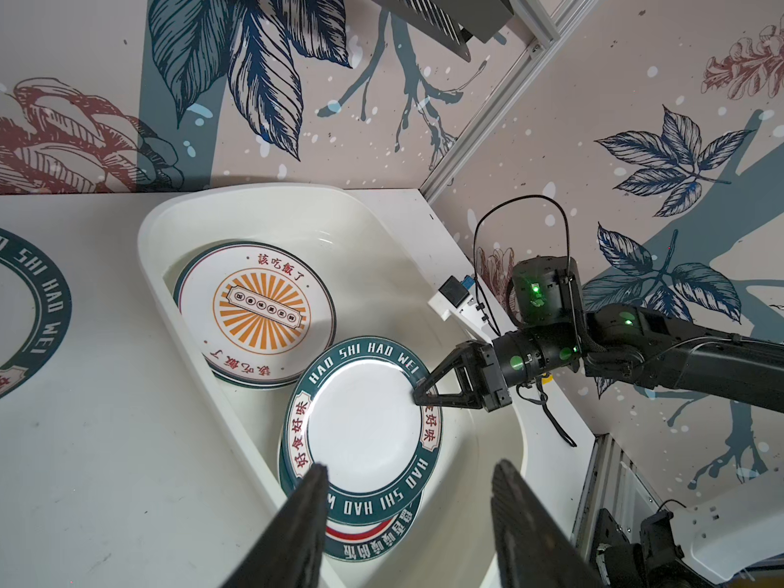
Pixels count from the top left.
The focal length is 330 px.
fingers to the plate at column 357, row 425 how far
0.298 m in a straight line.

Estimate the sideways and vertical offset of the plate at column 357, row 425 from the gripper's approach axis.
It's 0.058 m to the left and 0.210 m down.

